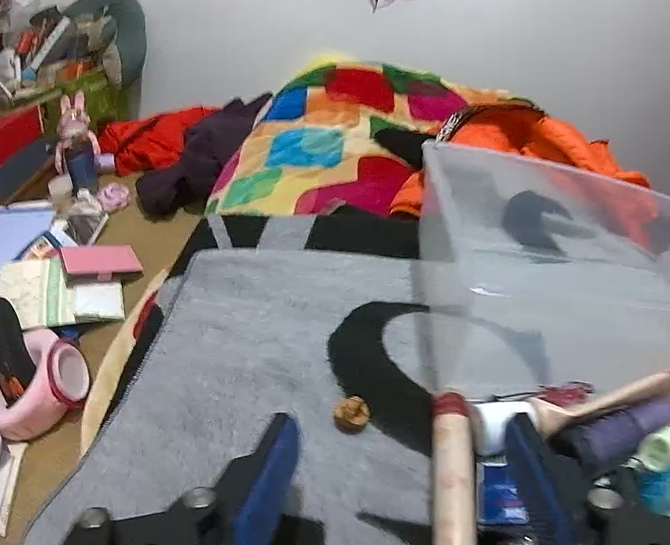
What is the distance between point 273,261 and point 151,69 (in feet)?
5.895

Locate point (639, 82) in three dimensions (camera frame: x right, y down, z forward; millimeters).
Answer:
(1467, -1051, 1388)

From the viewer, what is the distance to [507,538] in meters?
0.106

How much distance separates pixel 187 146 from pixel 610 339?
879mm

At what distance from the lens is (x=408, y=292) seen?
237 millimetres

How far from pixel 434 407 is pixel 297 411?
60 mm

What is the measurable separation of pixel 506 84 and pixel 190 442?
1.885m

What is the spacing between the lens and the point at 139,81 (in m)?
1.548

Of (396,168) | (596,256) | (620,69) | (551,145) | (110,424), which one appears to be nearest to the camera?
(110,424)

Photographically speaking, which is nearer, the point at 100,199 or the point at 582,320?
the point at 582,320

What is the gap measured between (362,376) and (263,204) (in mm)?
391

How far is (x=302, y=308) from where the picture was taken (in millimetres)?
217

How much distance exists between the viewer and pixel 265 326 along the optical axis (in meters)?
0.206

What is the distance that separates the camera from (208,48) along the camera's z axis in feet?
4.873

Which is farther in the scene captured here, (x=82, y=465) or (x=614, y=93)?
(x=614, y=93)

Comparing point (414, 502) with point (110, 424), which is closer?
point (414, 502)

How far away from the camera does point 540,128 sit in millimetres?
501

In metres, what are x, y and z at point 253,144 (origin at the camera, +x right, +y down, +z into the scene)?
(-0.151, -0.231, 0.679)

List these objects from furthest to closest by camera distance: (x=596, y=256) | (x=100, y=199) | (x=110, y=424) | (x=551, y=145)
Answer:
1. (x=100, y=199)
2. (x=551, y=145)
3. (x=596, y=256)
4. (x=110, y=424)

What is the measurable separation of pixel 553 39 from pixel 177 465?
1.963m

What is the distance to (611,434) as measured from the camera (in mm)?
124

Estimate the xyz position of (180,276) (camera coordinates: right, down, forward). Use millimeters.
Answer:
(-102, 0, 244)

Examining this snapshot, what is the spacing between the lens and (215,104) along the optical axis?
166.3cm
